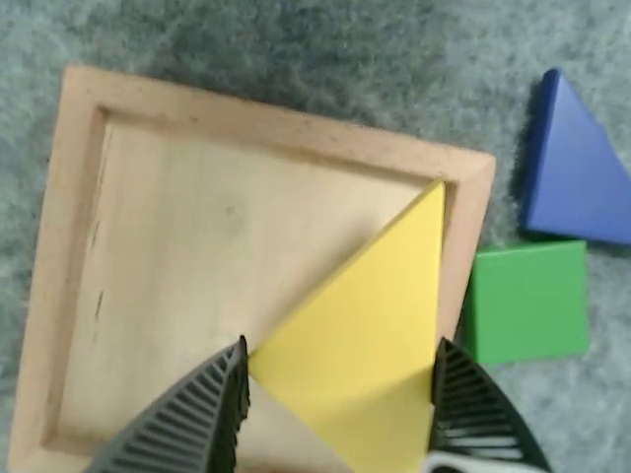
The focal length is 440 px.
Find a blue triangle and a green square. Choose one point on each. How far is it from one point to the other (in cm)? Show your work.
Blue triangle: at (577, 177), depth ≈ 13.2 cm
Green square: at (527, 301), depth ≈ 14.1 cm
Difference across the image ≈ 3.9 cm
Depth difference = 14.1 - 13.2 = 0.9 cm
Total distance = √(difference across the image² + depth difference²) = √(3.9² + 0.9²) = 4.0 cm
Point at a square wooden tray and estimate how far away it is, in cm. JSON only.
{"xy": [277, 122], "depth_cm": 12.5}
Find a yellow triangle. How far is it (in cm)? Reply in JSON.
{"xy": [385, 297], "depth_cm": 10.3}
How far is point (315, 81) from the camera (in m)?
0.12
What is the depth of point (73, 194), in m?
0.12
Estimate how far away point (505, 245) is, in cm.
14.2
